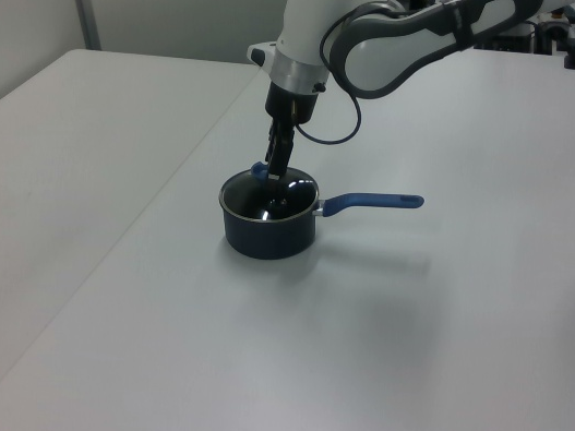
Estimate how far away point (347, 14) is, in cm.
90.2
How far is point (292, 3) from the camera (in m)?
0.899
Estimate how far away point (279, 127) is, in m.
1.002
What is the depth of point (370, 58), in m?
0.816
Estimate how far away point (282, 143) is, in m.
0.980
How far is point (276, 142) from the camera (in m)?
0.982
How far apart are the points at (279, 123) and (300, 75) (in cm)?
8.7
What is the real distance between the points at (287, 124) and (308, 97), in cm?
5.0
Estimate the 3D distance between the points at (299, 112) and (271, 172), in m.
0.099
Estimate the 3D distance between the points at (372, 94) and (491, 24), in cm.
16.1
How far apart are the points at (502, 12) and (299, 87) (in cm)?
28.6
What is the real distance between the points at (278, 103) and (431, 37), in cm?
25.3
